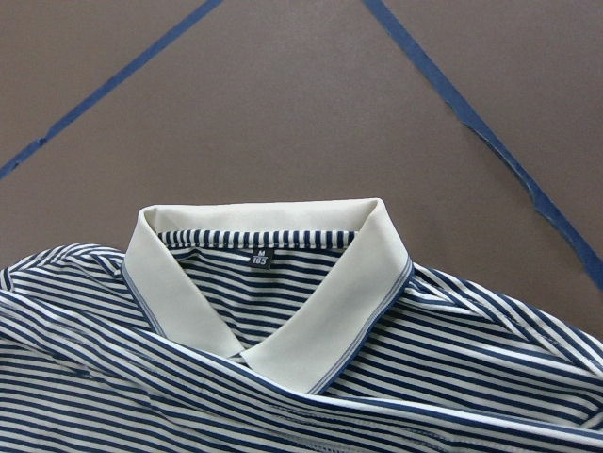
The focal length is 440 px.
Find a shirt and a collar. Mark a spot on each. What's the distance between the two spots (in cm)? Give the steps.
Shirt: at (254, 326), depth ≈ 26.2 cm
Collar: at (313, 346), depth ≈ 24.2 cm
Offset in the image plane ≈ 3.5 cm
Depth offset = 26.2 - 24.2 = 2.0 cm
Total distance = √(offset in the image plane² + depth offset²) = √(3.5² + 2.0²) = 4.0 cm
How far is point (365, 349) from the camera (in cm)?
24.2
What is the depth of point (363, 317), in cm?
23.7
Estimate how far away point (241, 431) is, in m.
0.246
